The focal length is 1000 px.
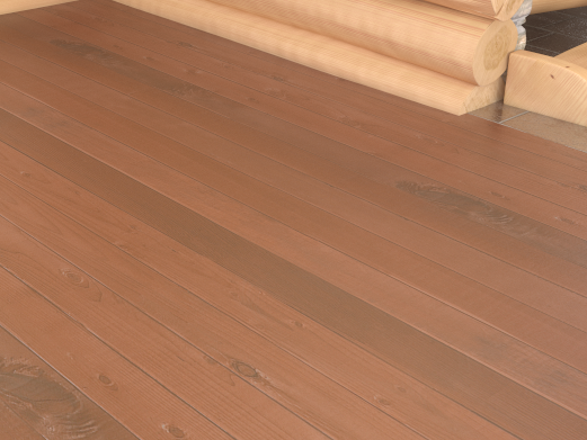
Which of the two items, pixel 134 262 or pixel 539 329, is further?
pixel 134 262

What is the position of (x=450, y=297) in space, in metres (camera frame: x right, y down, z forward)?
(0.52, 0.26, 3.38)

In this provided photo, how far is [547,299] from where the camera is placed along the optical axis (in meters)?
3.39

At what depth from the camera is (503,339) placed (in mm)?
3169

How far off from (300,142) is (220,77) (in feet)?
3.23

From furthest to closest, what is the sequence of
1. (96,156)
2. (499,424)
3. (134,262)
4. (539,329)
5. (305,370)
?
(96,156)
(134,262)
(539,329)
(305,370)
(499,424)

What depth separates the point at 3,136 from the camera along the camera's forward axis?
4.49m

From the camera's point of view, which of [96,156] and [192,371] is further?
[96,156]

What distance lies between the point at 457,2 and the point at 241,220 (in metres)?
1.74

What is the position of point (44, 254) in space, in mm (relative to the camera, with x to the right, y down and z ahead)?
(-886, 124, 3525)

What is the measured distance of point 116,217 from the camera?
12.5 feet

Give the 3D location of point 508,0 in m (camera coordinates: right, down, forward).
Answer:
(1.01, -1.04, 4.71)

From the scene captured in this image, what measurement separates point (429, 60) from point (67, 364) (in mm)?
2748

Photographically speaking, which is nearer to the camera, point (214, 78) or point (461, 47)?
point (461, 47)

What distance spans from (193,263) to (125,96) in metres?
1.77

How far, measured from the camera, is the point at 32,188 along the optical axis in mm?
4008

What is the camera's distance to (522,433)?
109 inches

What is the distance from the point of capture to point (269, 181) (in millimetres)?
4152

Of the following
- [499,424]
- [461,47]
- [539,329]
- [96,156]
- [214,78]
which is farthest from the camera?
[214,78]

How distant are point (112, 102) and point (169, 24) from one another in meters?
1.47

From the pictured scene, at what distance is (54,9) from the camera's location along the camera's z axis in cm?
646

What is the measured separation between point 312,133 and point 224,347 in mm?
1802

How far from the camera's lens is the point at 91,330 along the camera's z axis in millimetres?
3111
